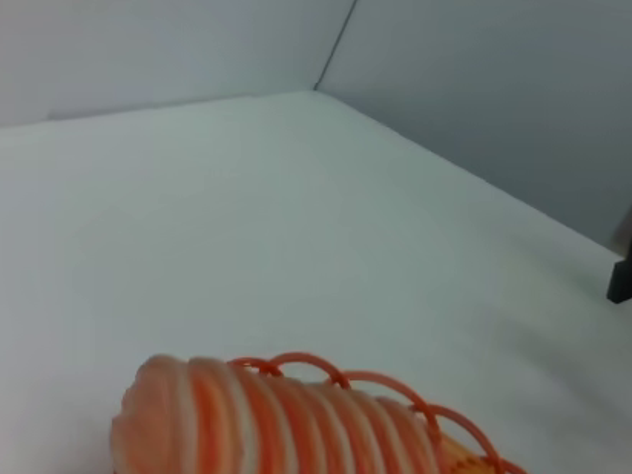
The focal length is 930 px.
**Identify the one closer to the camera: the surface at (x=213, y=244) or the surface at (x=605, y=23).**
The surface at (x=213, y=244).

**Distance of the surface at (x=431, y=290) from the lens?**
61.7cm.

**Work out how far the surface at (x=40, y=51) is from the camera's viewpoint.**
53.5cm.

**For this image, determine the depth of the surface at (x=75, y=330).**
41.9cm.

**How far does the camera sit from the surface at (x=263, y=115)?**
79.9cm.

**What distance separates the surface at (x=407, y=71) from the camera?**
95.3cm.

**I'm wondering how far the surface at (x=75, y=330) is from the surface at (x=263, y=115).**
41.2cm.

